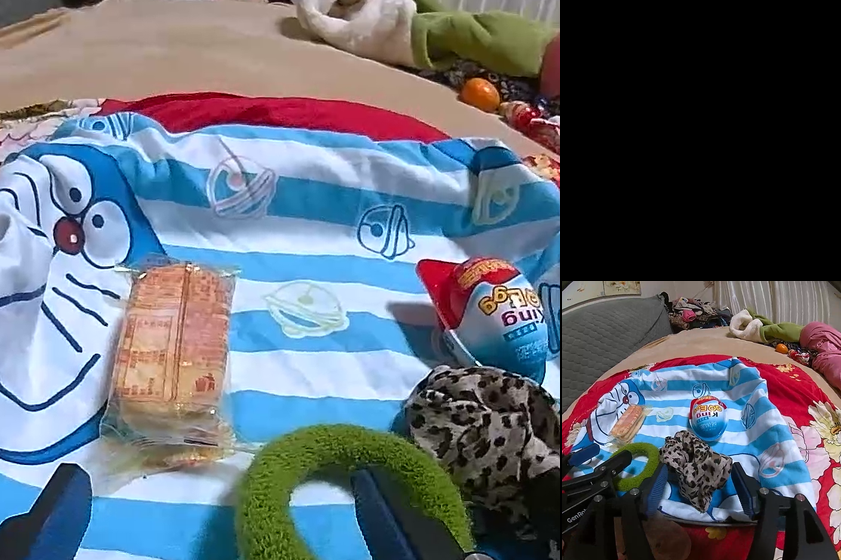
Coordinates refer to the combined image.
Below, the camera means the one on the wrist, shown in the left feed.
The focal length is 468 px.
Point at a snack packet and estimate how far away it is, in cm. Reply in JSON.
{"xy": [175, 360], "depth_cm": 15.6}
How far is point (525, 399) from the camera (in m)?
0.14
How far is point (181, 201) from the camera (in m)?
0.23
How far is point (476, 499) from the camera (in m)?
0.13
